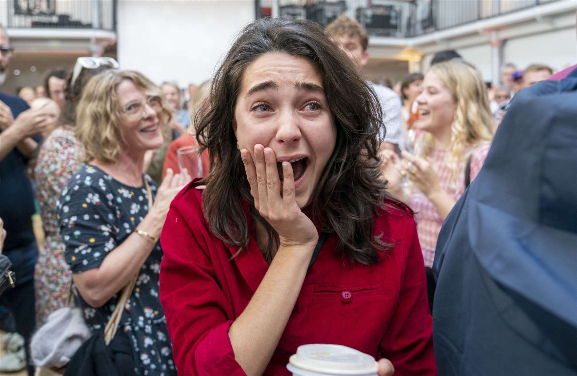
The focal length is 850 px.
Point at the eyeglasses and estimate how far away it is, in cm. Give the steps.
Location: (91, 65)
Edge pixels: (72, 71), (113, 59)
Apparent span = sqrt((113 - 72)^2 + (71 - 59)^2) = 43 px
Actual span ≈ 14.6 cm
Depth = focal length * actual span / apparent span = 850 * 14.6 / 43 = 288.6 cm
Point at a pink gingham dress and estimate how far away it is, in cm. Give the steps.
Location: (428, 208)
Edge pixels: (423, 258), (468, 148)
Apparent span = sqrt((468 - 423)^2 + (258 - 148)^2) = 119 px
Actual span ≈ 36.9 cm
Depth = focal length * actual span / apparent span = 850 * 36.9 / 119 = 263.6 cm
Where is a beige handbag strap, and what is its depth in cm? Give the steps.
Location: (125, 291)
Edge pixels: (107, 345), (147, 181)
Apparent span = sqrt((147 - 107)^2 + (345 - 181)^2) = 169 px
Actual span ≈ 43.2 cm
Depth = focal length * actual span / apparent span = 850 * 43.2 / 169 = 217.3 cm
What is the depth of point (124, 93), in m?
2.46
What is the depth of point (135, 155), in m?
2.45
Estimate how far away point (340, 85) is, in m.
1.79
